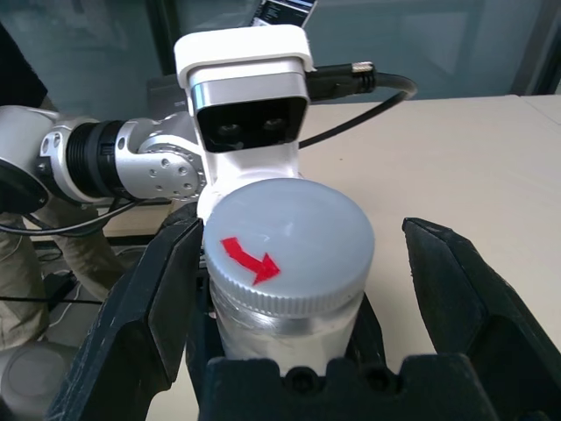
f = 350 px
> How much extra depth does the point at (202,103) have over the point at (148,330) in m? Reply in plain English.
From the camera, the point at (202,103) is more distant than the point at (148,330) by 0.072 m.
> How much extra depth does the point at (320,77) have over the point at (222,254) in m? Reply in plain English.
From the camera, the point at (320,77) is more distant than the point at (222,254) by 0.060 m.
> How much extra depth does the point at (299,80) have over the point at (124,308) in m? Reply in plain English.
From the camera, the point at (299,80) is more distant than the point at (124,308) by 0.071 m.
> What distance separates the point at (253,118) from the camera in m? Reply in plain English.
From where the picture was taken, the point at (253,118) is about 0.157 m away.
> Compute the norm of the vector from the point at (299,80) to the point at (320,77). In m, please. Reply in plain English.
The point at (299,80) and the point at (320,77) are 0.024 m apart.
